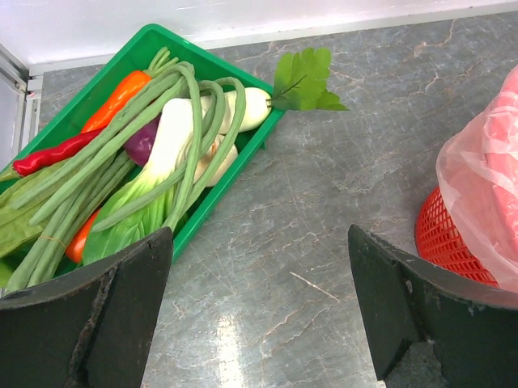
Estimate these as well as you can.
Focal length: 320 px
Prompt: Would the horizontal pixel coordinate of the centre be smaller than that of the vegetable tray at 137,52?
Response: no

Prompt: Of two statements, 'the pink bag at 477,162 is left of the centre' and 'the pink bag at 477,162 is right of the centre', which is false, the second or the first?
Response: the first

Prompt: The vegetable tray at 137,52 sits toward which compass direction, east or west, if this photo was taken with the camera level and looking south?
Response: east

